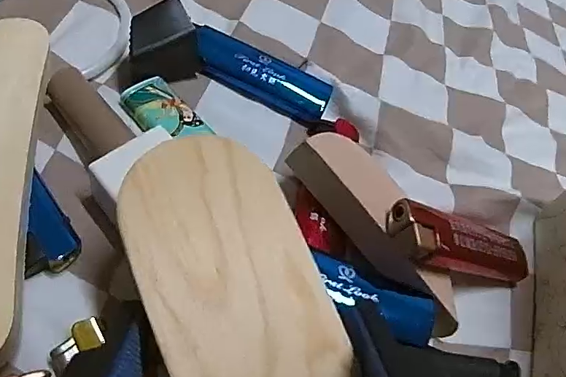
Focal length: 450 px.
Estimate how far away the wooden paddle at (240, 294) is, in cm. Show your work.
True span ≈ 4.1 cm
Edges: (153, 331), (315, 264)
Span in the image = √((315 - 153)² + (331 - 264)²) = 175 px
Distance = focal length × true span / span in the image = 450 × 4.1 / 175 = 10.5 cm
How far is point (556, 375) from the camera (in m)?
0.135
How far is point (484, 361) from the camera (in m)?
0.131
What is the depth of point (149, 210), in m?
0.112
